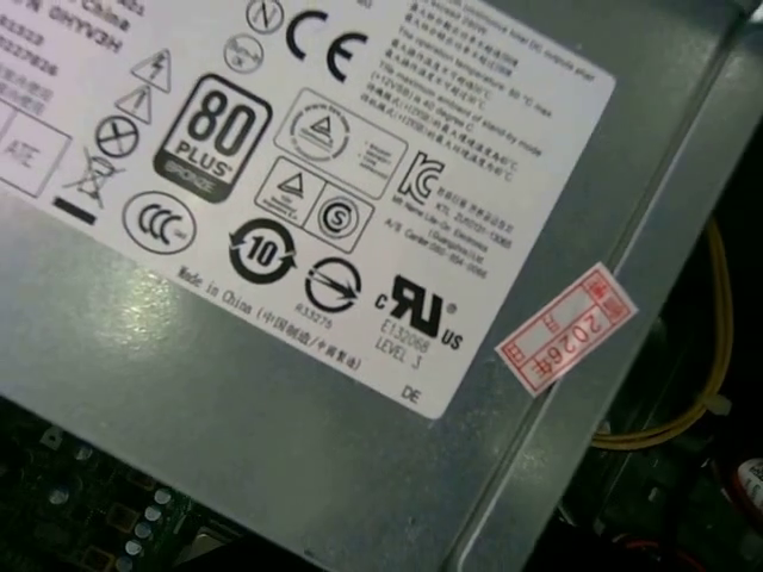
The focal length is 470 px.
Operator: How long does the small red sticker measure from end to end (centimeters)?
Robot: 1.5 centimeters
